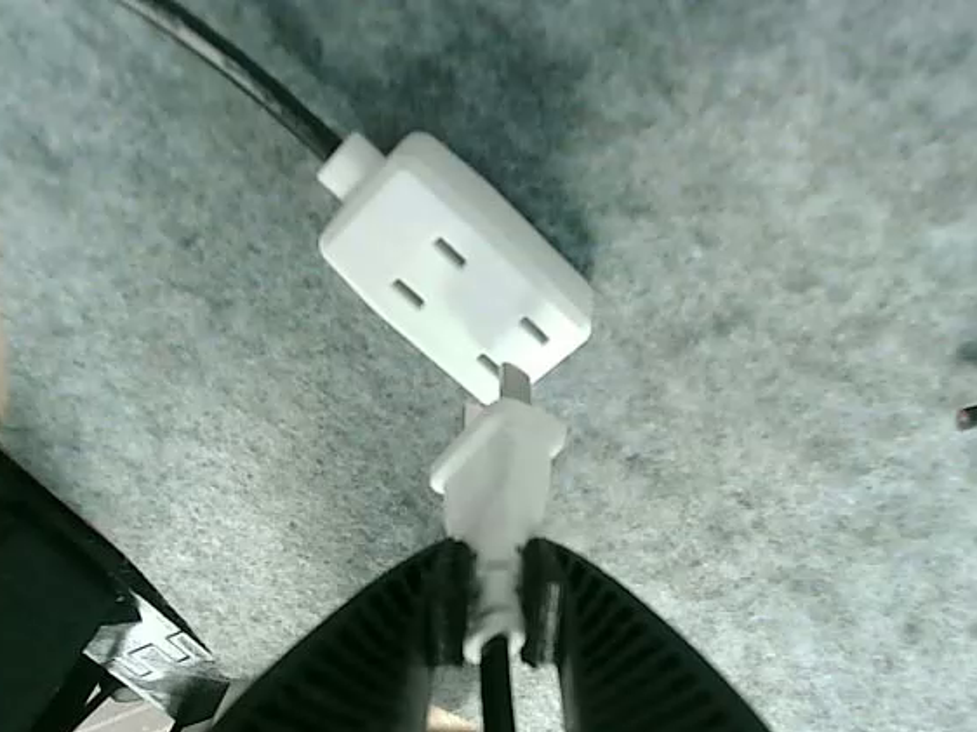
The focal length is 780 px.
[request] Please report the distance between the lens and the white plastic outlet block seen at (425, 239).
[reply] around 14.3cm
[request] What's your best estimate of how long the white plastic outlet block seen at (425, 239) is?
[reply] around 5.6cm
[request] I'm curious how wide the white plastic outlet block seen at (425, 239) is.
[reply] around 3.2cm
